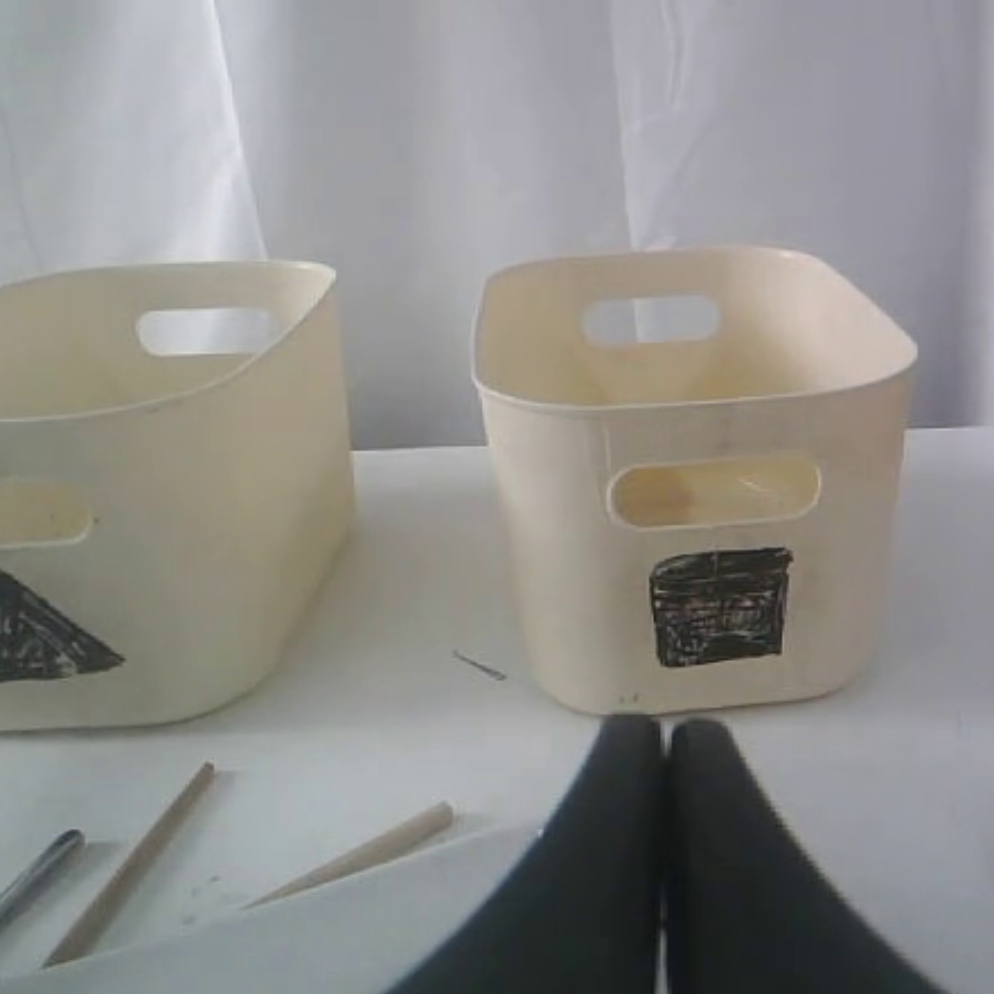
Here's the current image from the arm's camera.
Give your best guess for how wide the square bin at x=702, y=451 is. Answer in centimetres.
15 cm.
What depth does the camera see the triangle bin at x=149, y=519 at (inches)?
17 in.
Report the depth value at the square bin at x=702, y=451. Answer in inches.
15 in.
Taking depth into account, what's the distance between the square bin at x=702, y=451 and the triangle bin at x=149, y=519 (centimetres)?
21 cm.
